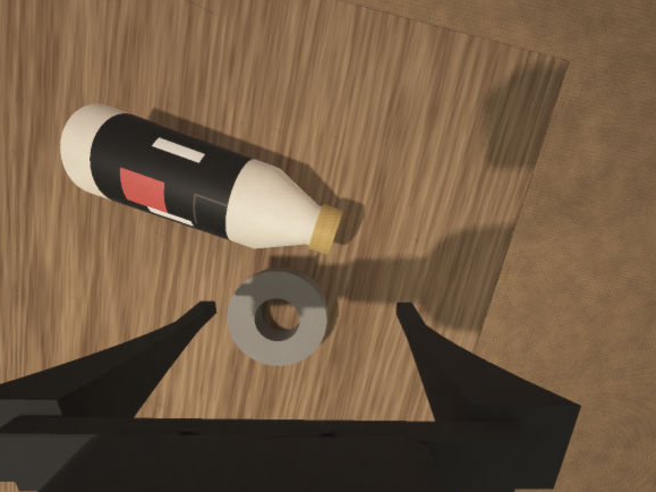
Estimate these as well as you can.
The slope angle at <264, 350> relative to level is 0 degrees.
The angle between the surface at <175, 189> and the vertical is 78 degrees.
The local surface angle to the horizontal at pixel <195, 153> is 39 degrees.
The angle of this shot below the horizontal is 85 degrees.
